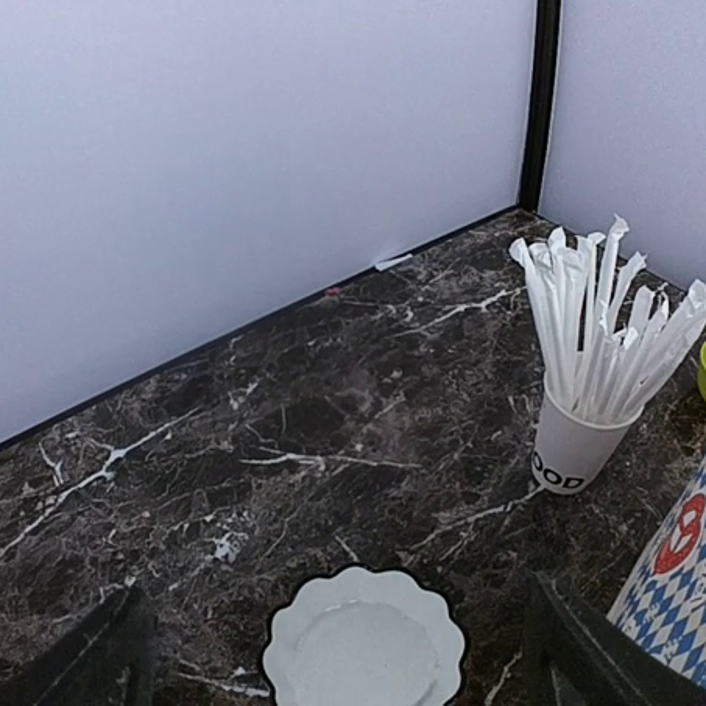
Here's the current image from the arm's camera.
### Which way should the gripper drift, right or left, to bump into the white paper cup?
Right

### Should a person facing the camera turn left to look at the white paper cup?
Yes

